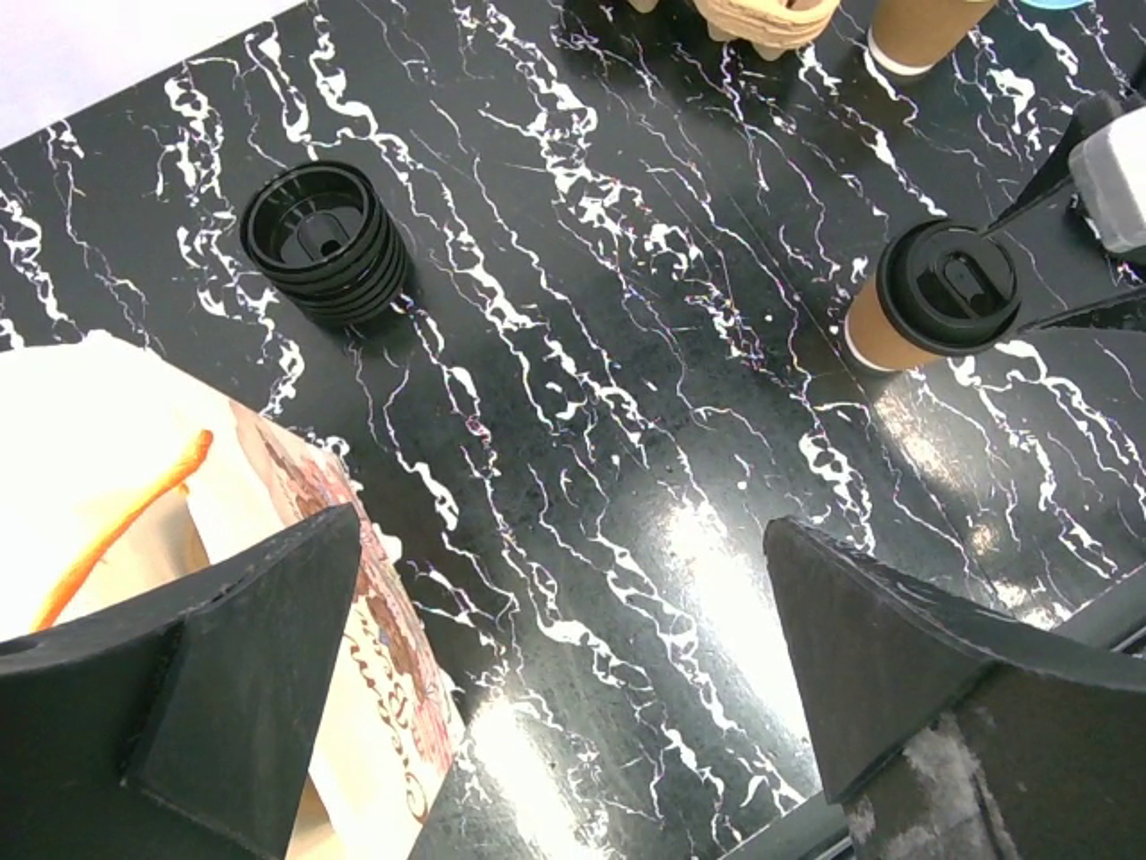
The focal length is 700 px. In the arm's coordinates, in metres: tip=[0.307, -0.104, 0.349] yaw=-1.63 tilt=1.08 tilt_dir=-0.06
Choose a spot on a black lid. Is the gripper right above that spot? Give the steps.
Black lid: pixel (949, 285)
Spot straight below the gripper: (560, 568)
Offset right in the image ≈ 0.226 m
Offset up in the image ≈ 0.165 m
Image right, in the arm's axes = (cos(yaw), sin(yaw)) = (cos(-1.63), sin(-1.63)) = (-0.059, -0.998)
Image up, in the arm's axes = (-sin(yaw), cos(yaw)) = (0.998, -0.059)
Move = offset right · image right + offset up · image up = 0.226 · (-0.059, -0.998) + 0.165 · (0.998, -0.059) = (0.151, -0.235) m
Goal = tip + move = (0.307, -0.104) + (0.151, -0.235) = (0.458, -0.339) m
Distance to move = √(0.151² + (-0.235)²) = 0.279 m
Lined up (within 0.02 m)? 0.279 ≥ 0.02, so no
